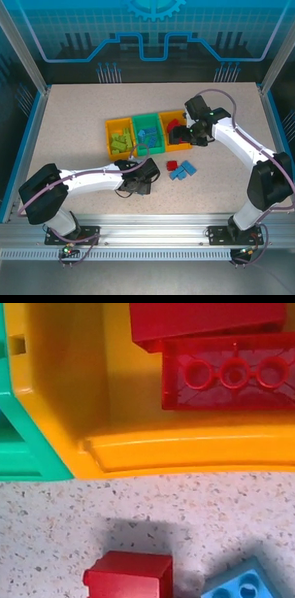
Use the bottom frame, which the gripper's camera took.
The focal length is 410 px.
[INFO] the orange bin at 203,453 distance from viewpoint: 6.8 in.
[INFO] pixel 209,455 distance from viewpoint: 6.8 in.
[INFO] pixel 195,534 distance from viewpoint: 8.6 in.
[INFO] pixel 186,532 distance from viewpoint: 8.7 in.
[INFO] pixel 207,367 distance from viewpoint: 7.3 in.
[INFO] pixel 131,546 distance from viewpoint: 9.0 in.
